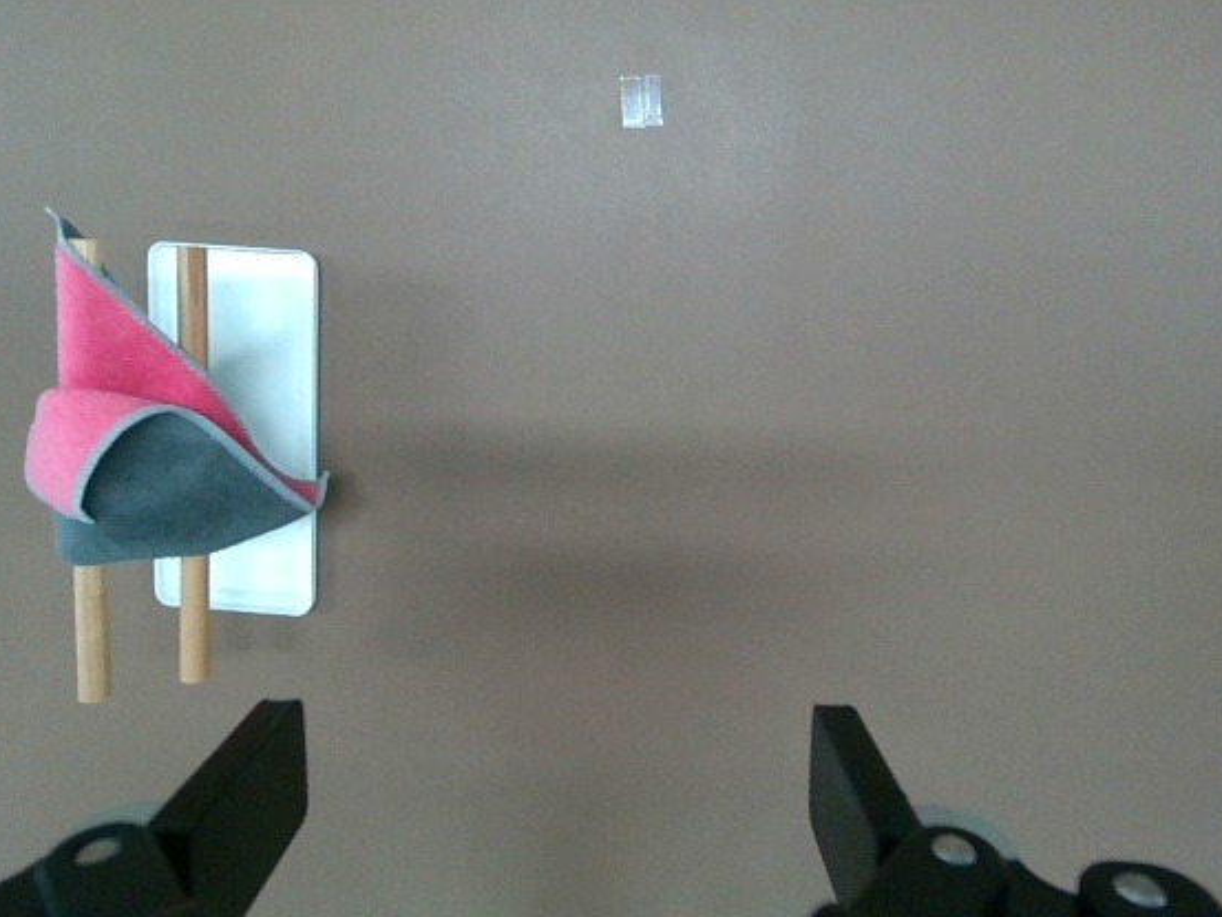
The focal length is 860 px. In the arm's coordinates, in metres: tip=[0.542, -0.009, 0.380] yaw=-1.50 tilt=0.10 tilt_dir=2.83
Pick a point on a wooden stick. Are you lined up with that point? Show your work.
Wooden stick: pixel (91, 580)
Going straight down, the gripper lands at: (624, 381)
Offset right in the image ≈ -0.273 m
Offset up in the image ≈ -0.079 m
Image right, in the arm's axes = (cos(yaw), sin(yaw)) = (cos(-1.50), sin(-1.50)) = (0.071, -0.997)
Image up, in the arm's axes = (-sin(yaw), cos(yaw)) = (0.997, 0.071)
Move = offset right * image right + offset up * image up = -0.273 * (0.071, -0.997) + (-0.079) * (0.997, 0.071) = (-0.098, 0.267) m
Target = tip + move = (0.542, -0.009) + (-0.098, 0.267) = (0.444, 0.258) m
Distance to move = sqrt((-0.098)^2 + 0.267^2) = 0.284 m
Lined up (within 0.02 m)? 0.284 >= 0.02, so no
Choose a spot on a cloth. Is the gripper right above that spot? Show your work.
Cloth: pixel (146, 465)
Going straight down, the gripper lands at: (624, 381)
Offset right in the image ≈ -0.239 m
Offset up in the image ≈ -0.018 m
Image right, in the arm's axes = (cos(yaw), sin(yaw)) = (cos(-1.50), sin(-1.50)) = (0.071, -0.997)
Image up, in the arm's axes = (-sin(yaw), cos(yaw)) = (0.997, 0.071)
Move = offset right * image right + offset up * image up = -0.239 * (0.071, -0.997) + (-0.018) * (0.997, 0.071) = (-0.035, 0.237) m
Target = tip + move = (0.542, -0.009) + (-0.035, 0.237) = (0.507, 0.228) m
Distance to move = sqrt((-0.035)^2 + 0.237^2) = 0.240 m
Lined up (within 0.02 m)? 0.240 >= 0.02, so no
